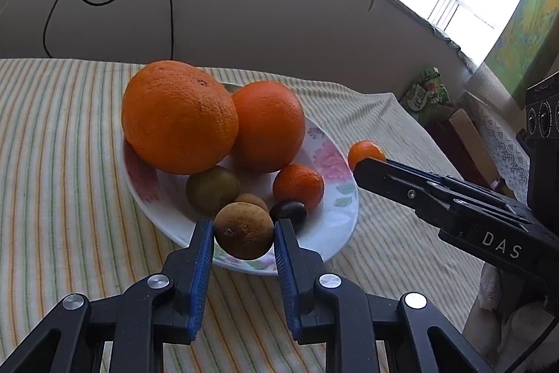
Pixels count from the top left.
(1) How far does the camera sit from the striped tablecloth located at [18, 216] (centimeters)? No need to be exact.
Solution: It's 13cm away.
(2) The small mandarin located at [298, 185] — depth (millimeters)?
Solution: It's about 185mm away.
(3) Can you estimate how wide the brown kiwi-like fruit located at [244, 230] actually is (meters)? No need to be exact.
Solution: Around 0.02m, I'd say.
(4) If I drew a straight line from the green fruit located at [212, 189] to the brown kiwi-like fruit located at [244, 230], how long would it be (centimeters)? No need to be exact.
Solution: Looks like 6cm.
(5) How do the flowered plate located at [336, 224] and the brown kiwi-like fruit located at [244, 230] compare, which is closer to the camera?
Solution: It looks like the brown kiwi-like fruit is nearer.
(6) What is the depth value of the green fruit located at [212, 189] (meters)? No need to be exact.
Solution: Depth: 0.17m.
